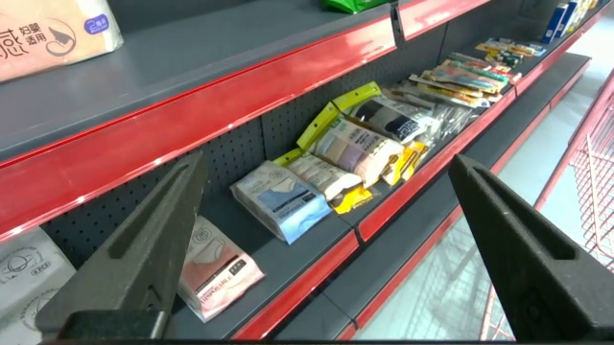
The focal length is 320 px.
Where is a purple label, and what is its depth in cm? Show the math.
Pixel: (97, 24)
Edges: (85, 29), (108, 20)
Size in pixels = √((108 - 85)² + (29 - 20)²) = 25 px
True size ≈ 2.0 cm
Distance = focal length · true size / size in pixels = 320 · 2.0 / 25 = 25.6 cm
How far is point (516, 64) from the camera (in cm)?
114.3
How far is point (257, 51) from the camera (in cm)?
26.2
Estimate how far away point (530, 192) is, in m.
1.389
